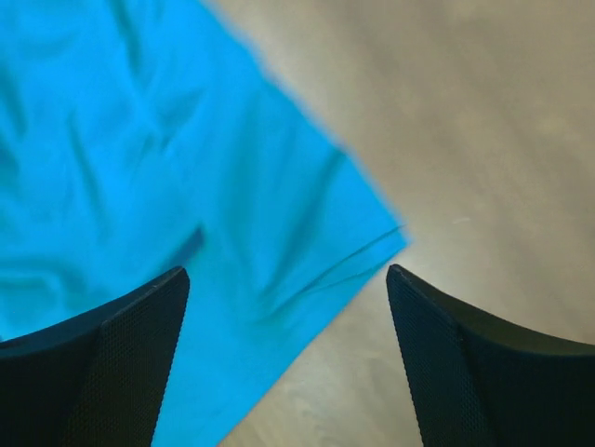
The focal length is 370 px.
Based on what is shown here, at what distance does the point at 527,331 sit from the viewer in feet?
0.269

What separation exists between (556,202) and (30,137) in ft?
1.406

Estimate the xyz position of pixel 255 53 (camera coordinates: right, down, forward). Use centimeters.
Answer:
(-3.6, -13.6, 28.9)

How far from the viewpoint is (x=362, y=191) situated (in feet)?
0.936

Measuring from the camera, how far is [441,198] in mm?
285

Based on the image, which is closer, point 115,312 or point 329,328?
point 115,312

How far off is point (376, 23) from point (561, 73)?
0.483 feet

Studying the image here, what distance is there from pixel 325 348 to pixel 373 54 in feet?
0.776

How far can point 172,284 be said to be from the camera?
0.130 metres

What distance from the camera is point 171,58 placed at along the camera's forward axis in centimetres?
29.0

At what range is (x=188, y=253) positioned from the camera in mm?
296

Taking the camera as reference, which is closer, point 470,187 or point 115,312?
point 115,312

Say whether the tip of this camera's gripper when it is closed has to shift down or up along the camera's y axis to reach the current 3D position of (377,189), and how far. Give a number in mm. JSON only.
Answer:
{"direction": "up", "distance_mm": 48}

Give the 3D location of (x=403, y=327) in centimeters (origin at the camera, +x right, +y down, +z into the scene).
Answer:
(3.6, 3.5, 12.7)

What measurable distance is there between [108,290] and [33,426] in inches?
10.29

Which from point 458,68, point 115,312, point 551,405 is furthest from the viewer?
point 458,68

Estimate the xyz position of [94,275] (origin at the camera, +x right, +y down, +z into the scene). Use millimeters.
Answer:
(-171, 41, 301)

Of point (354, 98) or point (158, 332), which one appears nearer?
point (158, 332)

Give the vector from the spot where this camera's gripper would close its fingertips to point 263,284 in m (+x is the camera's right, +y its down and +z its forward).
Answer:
(-0.023, 0.027, 0.142)

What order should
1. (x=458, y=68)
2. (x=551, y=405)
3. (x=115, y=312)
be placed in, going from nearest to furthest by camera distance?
1. (x=551, y=405)
2. (x=115, y=312)
3. (x=458, y=68)

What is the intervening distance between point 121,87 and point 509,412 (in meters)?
0.328

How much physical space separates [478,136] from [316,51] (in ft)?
0.468

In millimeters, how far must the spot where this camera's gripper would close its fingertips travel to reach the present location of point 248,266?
148

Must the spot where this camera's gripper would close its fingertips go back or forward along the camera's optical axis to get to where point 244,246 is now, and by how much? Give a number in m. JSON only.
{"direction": "forward", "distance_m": 0.143}

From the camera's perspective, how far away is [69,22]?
0.294 m

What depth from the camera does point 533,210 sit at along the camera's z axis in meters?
0.281

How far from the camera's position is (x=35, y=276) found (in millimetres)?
303
